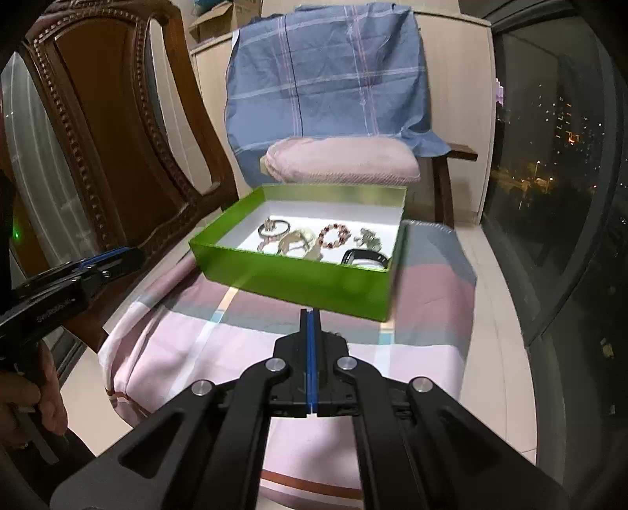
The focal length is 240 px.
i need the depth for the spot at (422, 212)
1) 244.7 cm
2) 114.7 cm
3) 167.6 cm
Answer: 2)
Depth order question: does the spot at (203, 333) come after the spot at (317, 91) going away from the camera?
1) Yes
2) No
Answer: 2)
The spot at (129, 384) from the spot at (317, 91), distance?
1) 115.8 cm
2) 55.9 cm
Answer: 1)
